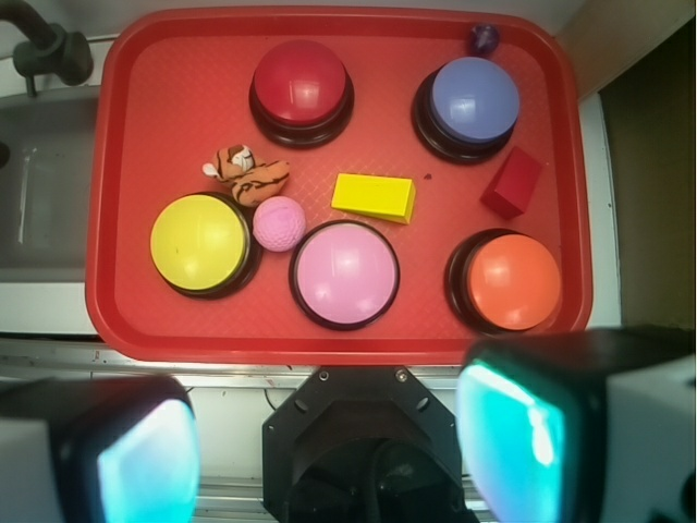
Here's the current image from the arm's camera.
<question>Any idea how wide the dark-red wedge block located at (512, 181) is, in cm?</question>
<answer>3.3 cm</answer>
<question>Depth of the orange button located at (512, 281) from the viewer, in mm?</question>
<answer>The camera is 261 mm from the orange button located at (512, 281).</answer>
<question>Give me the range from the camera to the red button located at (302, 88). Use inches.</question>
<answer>I'd estimate 10.8 in.</answer>
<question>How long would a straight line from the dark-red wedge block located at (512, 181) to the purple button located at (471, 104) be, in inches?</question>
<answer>Just about 2.7 in.</answer>
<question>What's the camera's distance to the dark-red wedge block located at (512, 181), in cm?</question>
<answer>Depth: 28.4 cm.</answer>
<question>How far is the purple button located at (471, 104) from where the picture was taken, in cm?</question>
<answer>27.1 cm.</answer>
